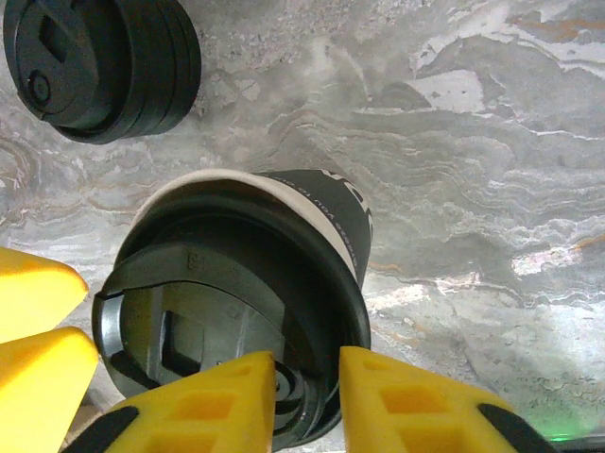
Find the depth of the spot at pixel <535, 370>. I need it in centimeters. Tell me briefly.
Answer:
It's 20.3cm away.
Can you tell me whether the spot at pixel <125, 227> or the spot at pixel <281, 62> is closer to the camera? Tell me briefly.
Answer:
The closer one is the spot at pixel <281, 62>.
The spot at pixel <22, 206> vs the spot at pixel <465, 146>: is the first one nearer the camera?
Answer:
No.
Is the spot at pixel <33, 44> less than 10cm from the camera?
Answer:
No.
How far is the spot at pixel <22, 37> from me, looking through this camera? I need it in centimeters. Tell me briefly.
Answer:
18.7cm, roughly.
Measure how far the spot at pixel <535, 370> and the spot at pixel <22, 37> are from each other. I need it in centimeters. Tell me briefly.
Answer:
Around 32.5cm.
